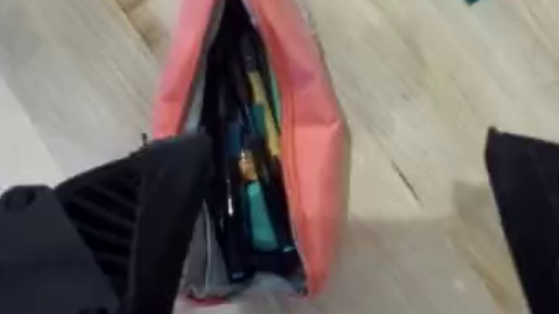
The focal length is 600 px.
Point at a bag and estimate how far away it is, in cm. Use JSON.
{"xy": [247, 89], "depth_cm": 37.6}
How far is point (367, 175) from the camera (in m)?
0.404
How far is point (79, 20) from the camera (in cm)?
41.7
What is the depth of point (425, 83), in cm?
41.6
